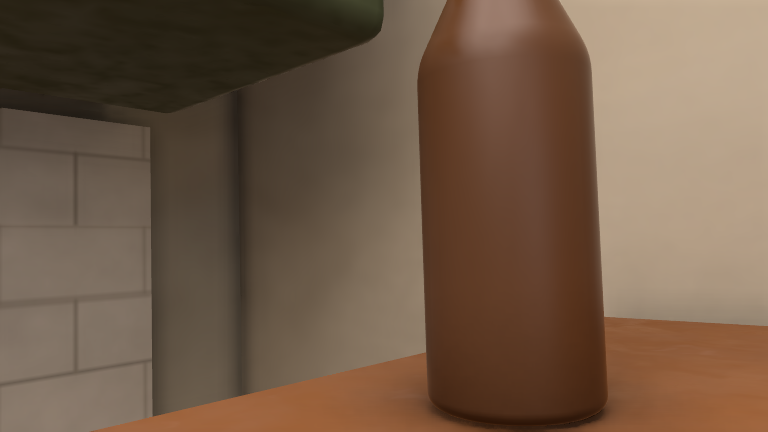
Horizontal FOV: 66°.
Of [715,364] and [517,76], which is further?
[715,364]

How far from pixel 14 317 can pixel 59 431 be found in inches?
5.15

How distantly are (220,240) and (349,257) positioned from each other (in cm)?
23.0

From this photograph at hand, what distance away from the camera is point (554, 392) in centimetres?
17.5

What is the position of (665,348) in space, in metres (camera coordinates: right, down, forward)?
(0.143, 0.067, 0.301)

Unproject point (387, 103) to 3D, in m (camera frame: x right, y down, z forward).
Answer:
(0.004, -0.125, 0.657)

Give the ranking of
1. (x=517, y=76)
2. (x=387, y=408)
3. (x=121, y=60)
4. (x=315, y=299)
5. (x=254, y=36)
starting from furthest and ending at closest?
(x=315, y=299) > (x=121, y=60) > (x=254, y=36) > (x=387, y=408) > (x=517, y=76)

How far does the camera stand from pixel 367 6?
42.6 cm

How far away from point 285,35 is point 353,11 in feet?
0.171

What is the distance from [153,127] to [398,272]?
379 mm

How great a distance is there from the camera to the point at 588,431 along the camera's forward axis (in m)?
0.172

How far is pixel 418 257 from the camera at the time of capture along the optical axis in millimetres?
622

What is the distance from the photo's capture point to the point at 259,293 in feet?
2.667

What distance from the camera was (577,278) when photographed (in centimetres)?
18.0

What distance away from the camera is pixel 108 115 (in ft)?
2.371

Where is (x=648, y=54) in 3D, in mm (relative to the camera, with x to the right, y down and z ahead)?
(208, -127, 467)

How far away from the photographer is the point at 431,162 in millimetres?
195

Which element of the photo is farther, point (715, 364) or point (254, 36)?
point (254, 36)

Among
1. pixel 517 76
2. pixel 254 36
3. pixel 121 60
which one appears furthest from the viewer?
pixel 121 60

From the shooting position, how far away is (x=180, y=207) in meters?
0.785

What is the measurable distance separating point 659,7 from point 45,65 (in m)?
0.489

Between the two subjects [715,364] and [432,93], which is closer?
[432,93]

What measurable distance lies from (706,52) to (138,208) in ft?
1.975
